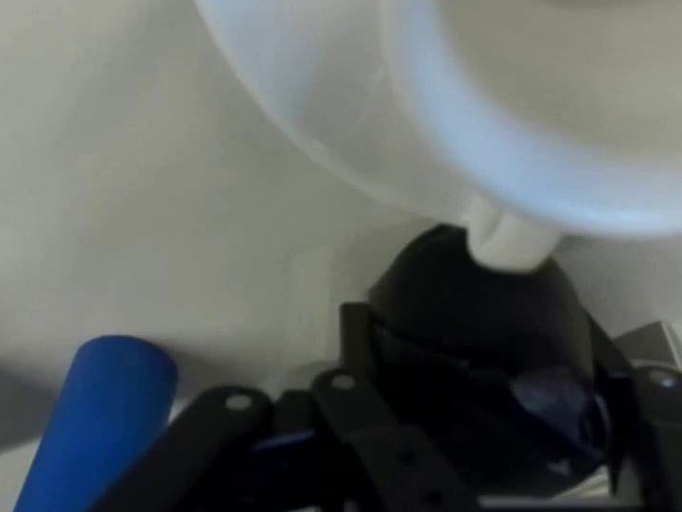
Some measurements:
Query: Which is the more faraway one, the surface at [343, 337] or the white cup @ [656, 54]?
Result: surface at [343, 337]
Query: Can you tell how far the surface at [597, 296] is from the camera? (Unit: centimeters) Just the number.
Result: 17.2
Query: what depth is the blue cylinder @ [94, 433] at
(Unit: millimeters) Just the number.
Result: 166
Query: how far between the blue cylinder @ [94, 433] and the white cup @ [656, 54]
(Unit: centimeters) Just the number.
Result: 14.3
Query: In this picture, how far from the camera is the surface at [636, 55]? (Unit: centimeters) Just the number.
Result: 9.8
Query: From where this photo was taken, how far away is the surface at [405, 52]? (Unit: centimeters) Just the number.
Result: 7.3
